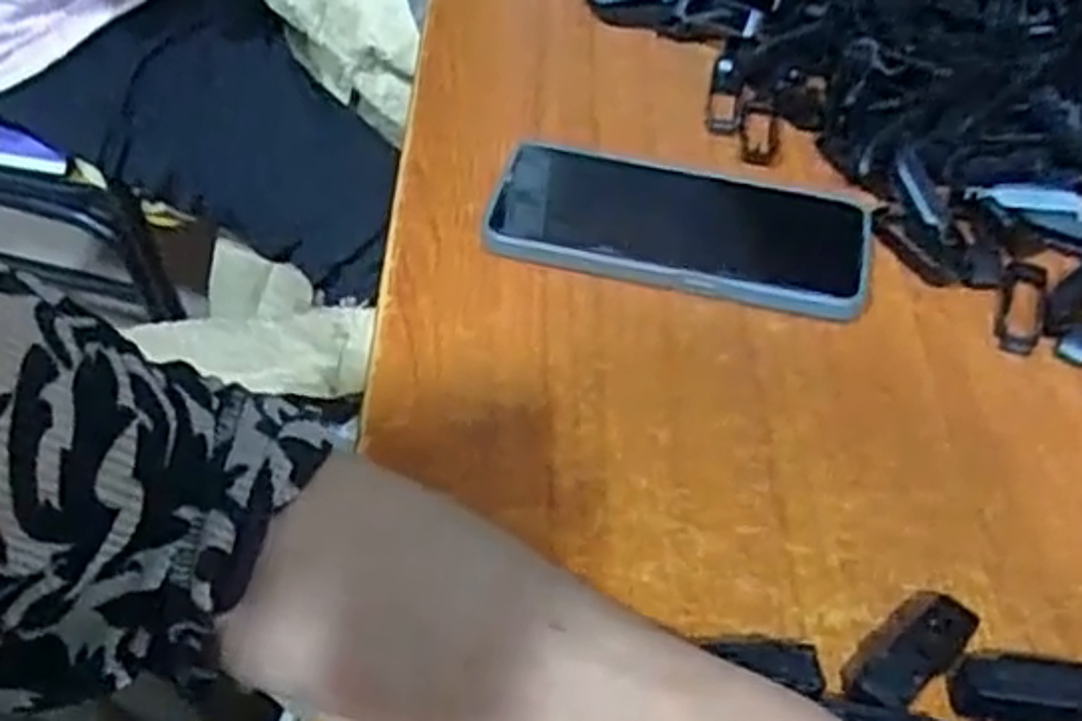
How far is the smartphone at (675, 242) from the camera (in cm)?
49.6
